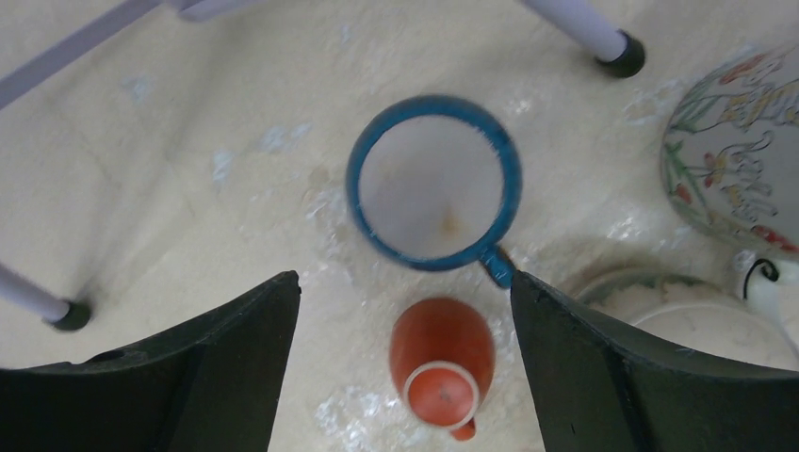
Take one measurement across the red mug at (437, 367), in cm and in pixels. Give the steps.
True size ≈ 6.9 cm
Opposite edges: (421, 420), (459, 302)
Size in pixels = √((459 - 421)² + (420 - 302)²) = 124 px
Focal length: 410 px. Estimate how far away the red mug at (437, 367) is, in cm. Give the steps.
Depth = focal length · true size / size in pixels = 410 · 6.9 / 124 = 22.8 cm
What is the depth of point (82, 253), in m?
0.269
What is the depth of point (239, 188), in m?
0.250
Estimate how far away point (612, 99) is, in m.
0.221
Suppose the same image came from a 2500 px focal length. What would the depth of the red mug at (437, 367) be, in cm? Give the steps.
Depth = focal length · true size / size in pixels = 2500 · 6.9 / 124 = 139.1 cm
